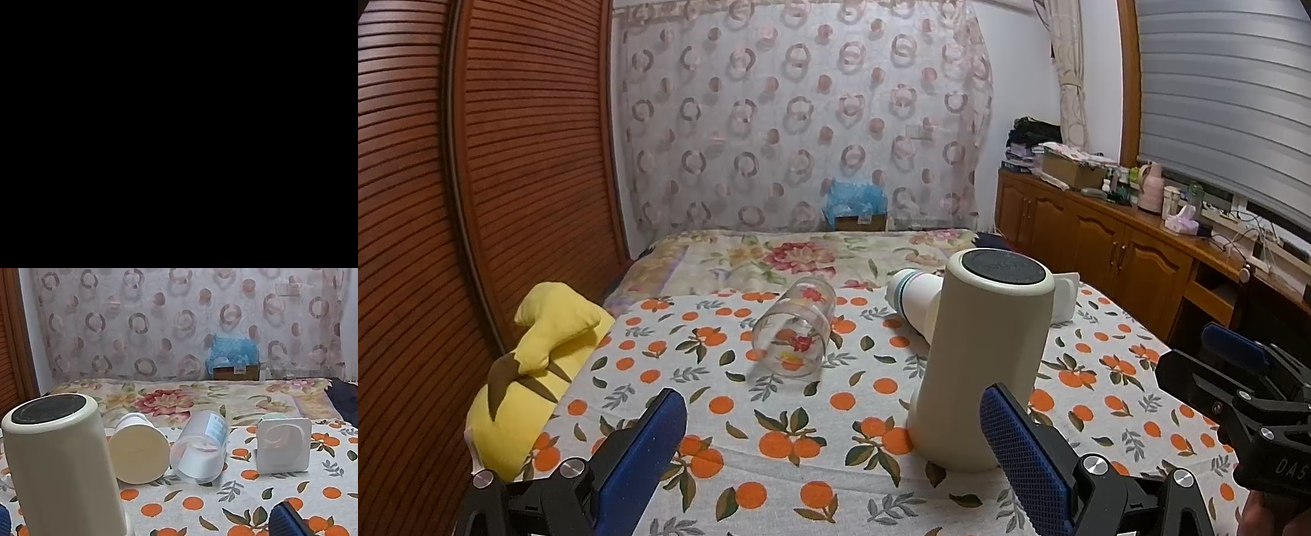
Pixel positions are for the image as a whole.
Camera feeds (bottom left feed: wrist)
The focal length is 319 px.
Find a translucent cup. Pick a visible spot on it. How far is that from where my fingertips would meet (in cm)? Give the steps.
Where the fingertips would meet: at (141, 505), depth ≈ 12.9 cm
Translucent cup: at (200, 454), depth ≈ 34.4 cm
Forward = object depth − fingertip depth = 34.4 − 12.9 = 21.5 cm
Right of the fingertips ≈ 6.6 cm
Down from the fingertips ≈ 0.4 cm
Total distance = √(forward² + right² + down²) = √(21.5² + 6.6² + 0.4²) = 22.5 cm
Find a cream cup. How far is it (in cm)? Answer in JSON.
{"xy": [138, 449], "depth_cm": 33.9}
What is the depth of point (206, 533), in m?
0.26
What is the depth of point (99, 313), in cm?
222.2
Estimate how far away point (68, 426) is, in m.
0.19
